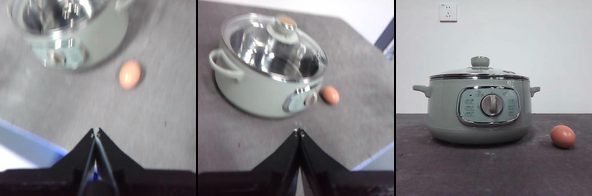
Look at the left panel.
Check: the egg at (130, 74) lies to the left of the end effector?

No.

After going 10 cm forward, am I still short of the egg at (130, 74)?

Yes.

